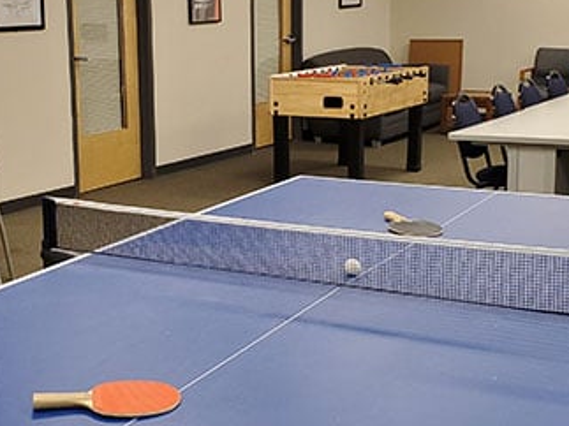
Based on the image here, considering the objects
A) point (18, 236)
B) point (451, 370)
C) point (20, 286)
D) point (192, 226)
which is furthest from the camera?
point (18, 236)

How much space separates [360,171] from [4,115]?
270 cm

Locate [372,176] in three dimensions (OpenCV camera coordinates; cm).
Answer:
(72, -30, 878)

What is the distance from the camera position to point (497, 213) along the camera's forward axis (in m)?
3.44

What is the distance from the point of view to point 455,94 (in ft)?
39.8

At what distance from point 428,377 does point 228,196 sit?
19.4 feet

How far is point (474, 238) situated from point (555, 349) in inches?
35.5

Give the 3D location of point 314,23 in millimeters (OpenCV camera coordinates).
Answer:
(304, -1946, 10816)

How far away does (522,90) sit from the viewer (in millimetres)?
8100

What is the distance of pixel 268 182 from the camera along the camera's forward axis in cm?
847

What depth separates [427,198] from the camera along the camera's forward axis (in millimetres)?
3676

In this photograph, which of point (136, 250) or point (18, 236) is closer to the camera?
point (136, 250)

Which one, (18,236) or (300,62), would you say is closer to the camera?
(18,236)

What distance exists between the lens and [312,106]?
792cm

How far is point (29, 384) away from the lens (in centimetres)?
193

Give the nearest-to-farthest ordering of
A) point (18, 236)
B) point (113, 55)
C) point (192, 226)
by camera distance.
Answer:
point (192, 226), point (18, 236), point (113, 55)

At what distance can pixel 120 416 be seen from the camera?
69.6 inches

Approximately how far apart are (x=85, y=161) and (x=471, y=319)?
594 centimetres

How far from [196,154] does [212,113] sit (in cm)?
43

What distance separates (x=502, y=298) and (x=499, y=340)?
279 mm

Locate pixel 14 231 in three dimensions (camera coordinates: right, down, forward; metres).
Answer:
(-1.72, 0.12, 6.63)

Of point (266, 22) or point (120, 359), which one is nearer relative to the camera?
point (120, 359)

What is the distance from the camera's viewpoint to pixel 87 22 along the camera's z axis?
7828 mm
